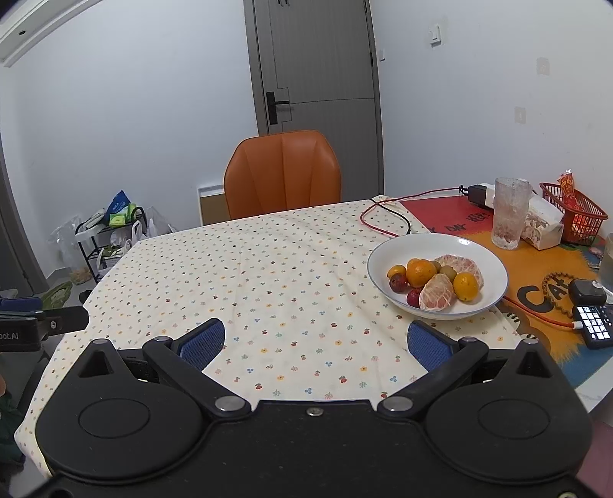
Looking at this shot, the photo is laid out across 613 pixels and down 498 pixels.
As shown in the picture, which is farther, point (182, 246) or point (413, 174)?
point (413, 174)

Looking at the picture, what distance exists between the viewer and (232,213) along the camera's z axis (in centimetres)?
114.1

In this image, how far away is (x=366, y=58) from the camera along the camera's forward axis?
1715 millimetres

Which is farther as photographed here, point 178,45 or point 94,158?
point 94,158

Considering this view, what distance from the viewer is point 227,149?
6.262 feet

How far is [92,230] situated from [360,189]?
2155 millimetres

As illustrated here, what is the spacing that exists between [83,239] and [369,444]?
2501 mm

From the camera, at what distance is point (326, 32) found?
5.212 ft

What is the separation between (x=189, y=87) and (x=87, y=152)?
1.020 metres

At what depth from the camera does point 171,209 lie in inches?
79.51

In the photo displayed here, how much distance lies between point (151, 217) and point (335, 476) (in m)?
2.132

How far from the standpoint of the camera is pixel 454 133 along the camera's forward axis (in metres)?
1.112

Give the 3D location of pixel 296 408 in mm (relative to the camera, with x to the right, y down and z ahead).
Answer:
(-4, 35, 57)

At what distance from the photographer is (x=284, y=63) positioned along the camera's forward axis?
5.466ft

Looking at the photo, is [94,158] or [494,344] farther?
[94,158]

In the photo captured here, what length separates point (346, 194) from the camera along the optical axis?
2.206 metres

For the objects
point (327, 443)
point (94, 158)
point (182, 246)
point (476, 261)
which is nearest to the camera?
point (327, 443)

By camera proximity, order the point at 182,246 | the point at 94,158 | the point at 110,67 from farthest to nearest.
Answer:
the point at 94,158 > the point at 110,67 > the point at 182,246

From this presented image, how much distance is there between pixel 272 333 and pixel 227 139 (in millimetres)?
1861

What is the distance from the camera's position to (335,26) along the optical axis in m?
1.569

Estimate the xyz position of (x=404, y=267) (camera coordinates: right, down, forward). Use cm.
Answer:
(13.2, 2.2, 41.2)

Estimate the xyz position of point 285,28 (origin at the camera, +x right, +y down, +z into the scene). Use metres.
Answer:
(-0.211, -1.562, 1.534)

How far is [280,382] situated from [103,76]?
2445 millimetres
